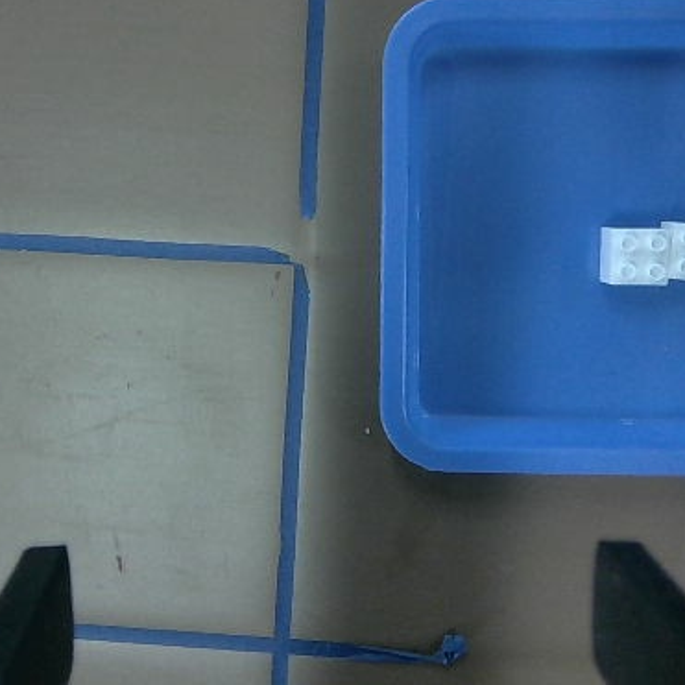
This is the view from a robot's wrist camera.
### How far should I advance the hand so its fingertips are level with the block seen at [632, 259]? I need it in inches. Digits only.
12.9

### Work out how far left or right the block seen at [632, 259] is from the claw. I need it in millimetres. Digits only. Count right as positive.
189

